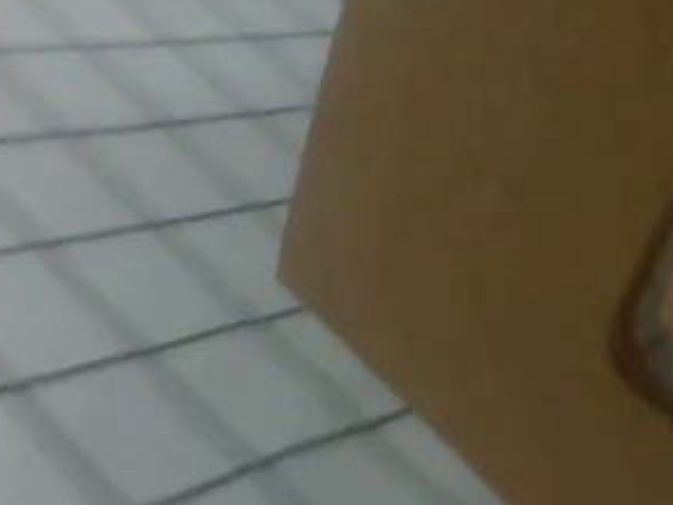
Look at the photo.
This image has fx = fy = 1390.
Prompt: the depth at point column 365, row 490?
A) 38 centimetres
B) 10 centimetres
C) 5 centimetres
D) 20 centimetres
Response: A

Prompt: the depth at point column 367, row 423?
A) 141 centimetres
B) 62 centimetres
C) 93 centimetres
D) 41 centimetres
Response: D

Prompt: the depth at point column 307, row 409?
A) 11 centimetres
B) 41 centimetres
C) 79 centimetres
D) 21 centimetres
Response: B

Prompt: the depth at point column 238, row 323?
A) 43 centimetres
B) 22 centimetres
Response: A

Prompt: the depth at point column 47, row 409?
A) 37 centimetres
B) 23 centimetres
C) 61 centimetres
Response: A

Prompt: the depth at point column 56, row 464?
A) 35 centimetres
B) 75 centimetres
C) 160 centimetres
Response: A

